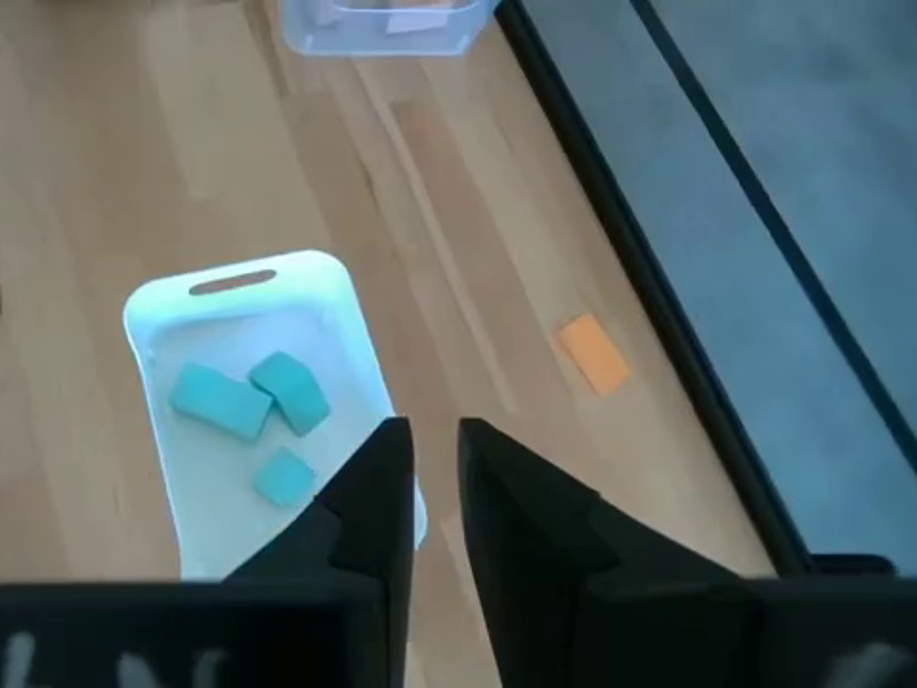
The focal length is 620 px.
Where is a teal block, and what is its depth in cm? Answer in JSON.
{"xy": [285, 476], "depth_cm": 39.9}
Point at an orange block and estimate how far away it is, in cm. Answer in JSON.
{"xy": [591, 350], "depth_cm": 50.6}
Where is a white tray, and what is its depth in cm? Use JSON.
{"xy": [230, 314], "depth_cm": 44.3}
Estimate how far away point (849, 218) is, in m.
1.851
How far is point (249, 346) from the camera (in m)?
0.449
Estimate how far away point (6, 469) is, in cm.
39.9
